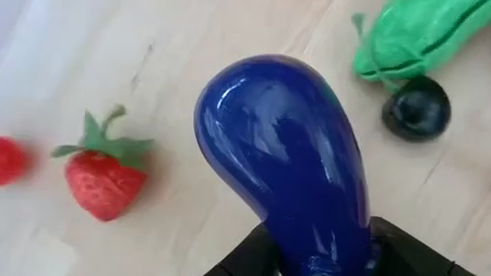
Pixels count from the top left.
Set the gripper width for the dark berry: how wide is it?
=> 2.3 cm
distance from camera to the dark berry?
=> 13.1 cm
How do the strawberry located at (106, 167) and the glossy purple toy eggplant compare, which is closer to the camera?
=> The glossy purple toy eggplant
